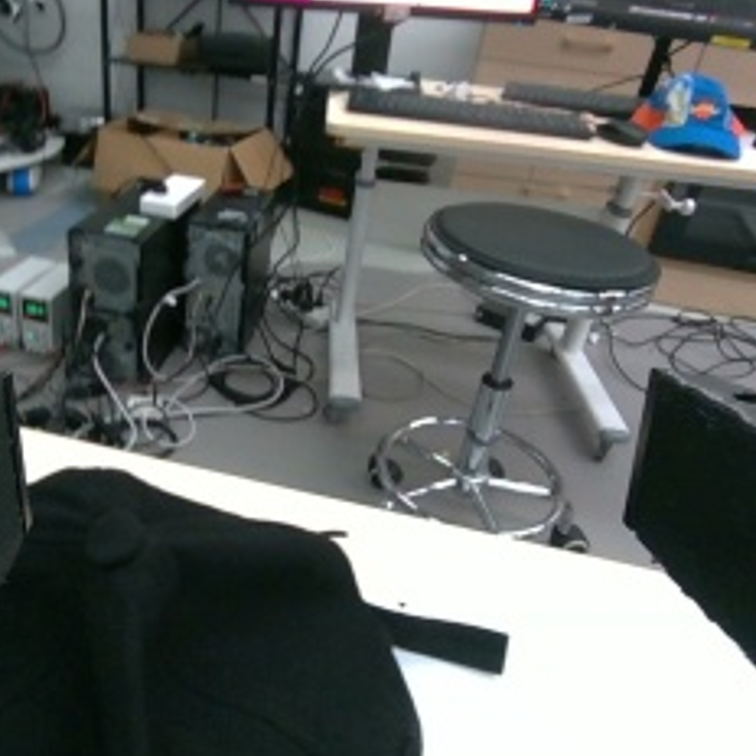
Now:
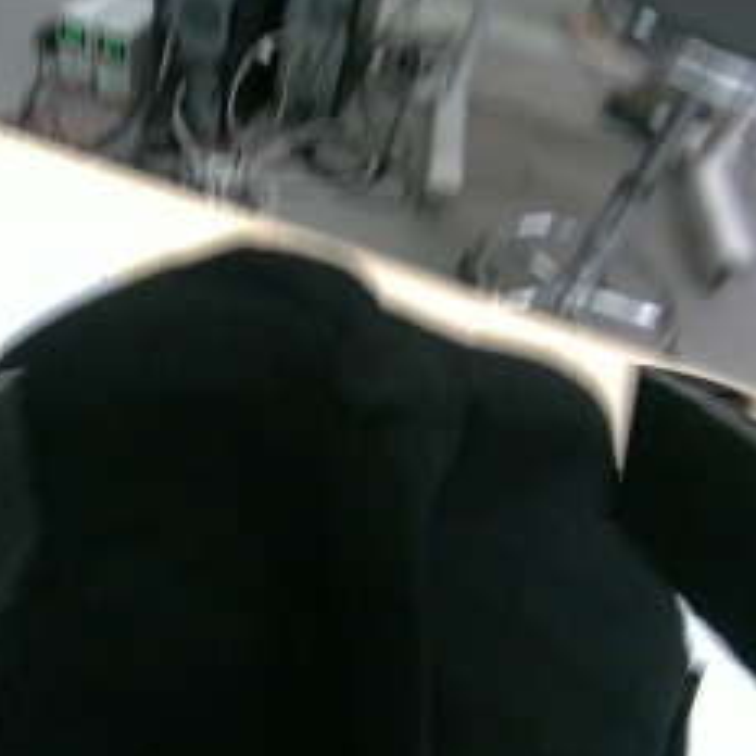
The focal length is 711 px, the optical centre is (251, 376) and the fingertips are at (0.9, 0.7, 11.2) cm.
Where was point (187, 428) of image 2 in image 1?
[8, 597]
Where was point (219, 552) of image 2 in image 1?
[32, 682]
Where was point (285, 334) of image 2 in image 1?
[68, 526]
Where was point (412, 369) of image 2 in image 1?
[129, 534]
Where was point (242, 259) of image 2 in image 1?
[57, 477]
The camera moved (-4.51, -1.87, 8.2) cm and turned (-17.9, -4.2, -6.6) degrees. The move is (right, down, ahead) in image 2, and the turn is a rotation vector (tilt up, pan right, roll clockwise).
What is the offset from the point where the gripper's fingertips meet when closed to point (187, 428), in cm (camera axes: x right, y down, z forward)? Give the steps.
Match in image 1: (8, 597)
Lens distortion: small
Without the rotation = (8, 597) rotated by (17.9, 4.2, 6.6) degrees = (64, 342)
Parallax in x = 64 - 187 = -123 px
Pixels from centre = 64 - 251 = -187 px
Depth = (focal length * move right - pixels from centre * move ahead) / parallax = (711 * (-4.51) - (-187) * 8.2) / (-123) = (-3206.61 - (-1533.4)) / (-123) = -1673.21 / (-123) = 13.6 cm
Right of the camera = (x - centre x) * depth / focal length = (187 - 251) * 13.6 / 711 = -1.2 cm
Down from the camera = (y - centre y) * depth / focal length = (428 - 376) * 13.6 / 711 = 1.0 cm
From the fingertips = (right, down, depth) - fingertips = (-1.2, 1.0, 13.6) - (0.9, 0.7, 11.2) = (-2.1, 0.3, 2.4) cm
Is that point where the fingertips would close? no
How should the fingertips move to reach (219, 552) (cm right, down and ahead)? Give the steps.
Match in image 1: (32, 682)
Lens distortion: small
Without the rotation = (32, 682) rotated by (17.9, 4.2, 6.6) degrees = (83, 419)
Parallax in x = 83 - 219 = -136 px
Pixels from centre = 83 - 251 = -168 px
Depth = (focal length * move right - pixels from centre * move ahead) / parallax = (711 * (-4.51) - (-168) * 8.2) / (-136) = (-3206.61 - (-1377.6)) / (-136) = -1829.01 / (-136) = 13.4 cm
Right of the camera = (x - centre x) * depth / focal length = (219 - 251) * 13.4 / 711 = -0.6 cm
Down from the camera = (y - centre y) * depth / focal length = (552 - 376) * 13.4 / 711 = 3.3 cm
From the fingertips = (right, down, depth) - fingertips = (-0.6, 3.3, 13.4) - (0.9, 0.7, 11.2) = (-1.5, 2.6, 2.2) cm
Is that point where the fingertips would close? no
